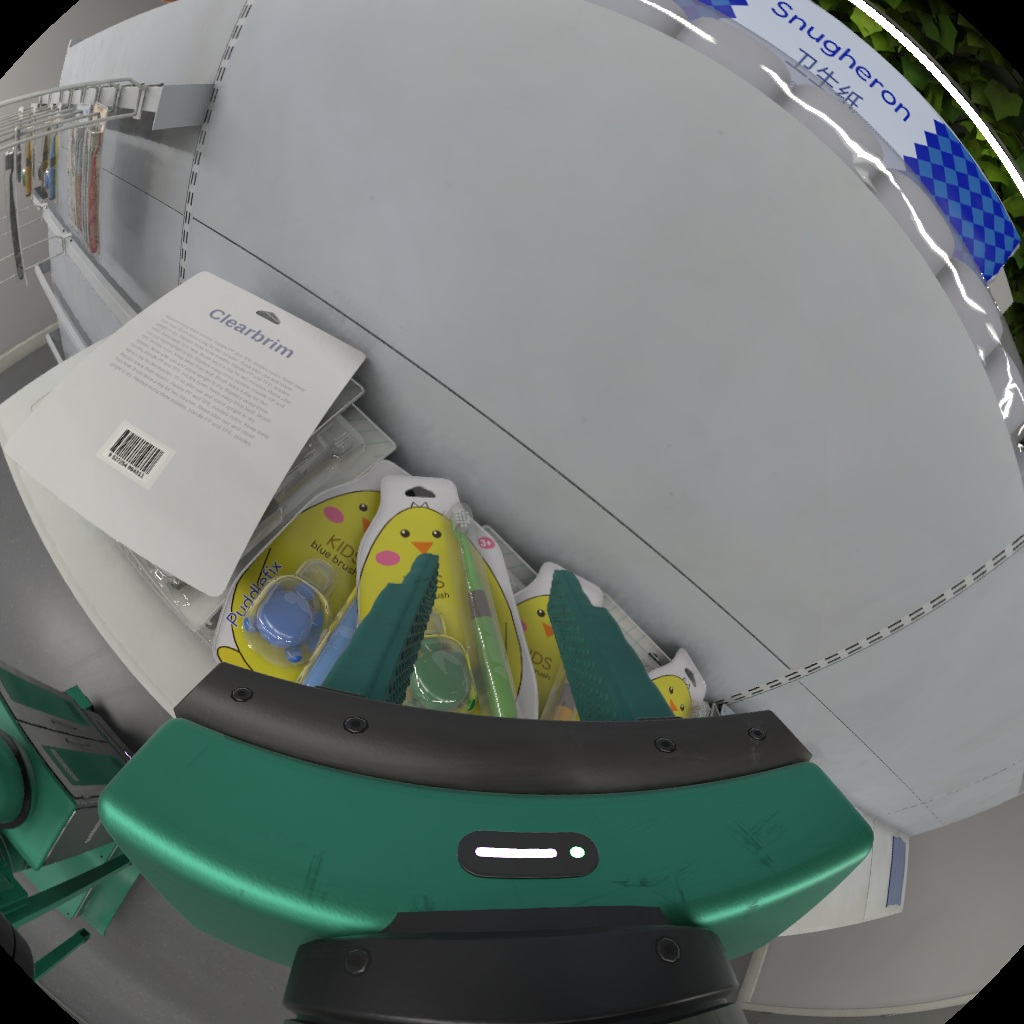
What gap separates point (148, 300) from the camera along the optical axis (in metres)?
0.395

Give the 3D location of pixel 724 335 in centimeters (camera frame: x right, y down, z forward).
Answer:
(13.1, -10.9, 20.9)

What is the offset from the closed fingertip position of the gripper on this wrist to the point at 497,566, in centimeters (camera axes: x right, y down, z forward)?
(-0.2, 0.4, 9.8)

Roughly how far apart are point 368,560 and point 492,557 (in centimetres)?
9.4

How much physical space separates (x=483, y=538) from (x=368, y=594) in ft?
0.336

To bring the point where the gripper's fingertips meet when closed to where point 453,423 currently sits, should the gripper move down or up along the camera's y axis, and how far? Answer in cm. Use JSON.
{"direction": "up", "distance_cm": 11.1}

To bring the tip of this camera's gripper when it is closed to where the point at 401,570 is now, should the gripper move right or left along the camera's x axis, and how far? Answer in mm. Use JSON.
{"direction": "left", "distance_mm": 67}

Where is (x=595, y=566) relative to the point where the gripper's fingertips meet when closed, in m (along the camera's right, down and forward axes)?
(0.087, 0.014, 0.163)

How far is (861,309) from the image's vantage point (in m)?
0.156

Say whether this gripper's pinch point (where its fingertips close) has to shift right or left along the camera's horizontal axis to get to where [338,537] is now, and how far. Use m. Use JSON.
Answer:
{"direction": "left", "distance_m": 0.118}

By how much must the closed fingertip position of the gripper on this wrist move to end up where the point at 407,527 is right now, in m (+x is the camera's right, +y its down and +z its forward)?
(-0.068, -0.025, 0.087)

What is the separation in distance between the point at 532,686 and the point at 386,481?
7.47 inches

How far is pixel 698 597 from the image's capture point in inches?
13.45

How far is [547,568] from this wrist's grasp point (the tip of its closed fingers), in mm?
160

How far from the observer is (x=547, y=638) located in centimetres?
31.0

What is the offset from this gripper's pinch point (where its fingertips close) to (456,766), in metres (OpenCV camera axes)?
(0.000, 0.005, -0.148)

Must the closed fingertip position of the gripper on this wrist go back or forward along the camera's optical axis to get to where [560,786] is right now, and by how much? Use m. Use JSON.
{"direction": "back", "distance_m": 0.150}

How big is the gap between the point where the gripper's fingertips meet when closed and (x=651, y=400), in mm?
161

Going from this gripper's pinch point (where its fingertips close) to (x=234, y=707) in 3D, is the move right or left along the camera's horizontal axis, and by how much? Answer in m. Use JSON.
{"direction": "left", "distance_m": 0.042}

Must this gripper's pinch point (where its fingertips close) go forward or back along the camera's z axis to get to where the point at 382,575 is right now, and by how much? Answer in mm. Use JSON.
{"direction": "forward", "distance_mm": 55}
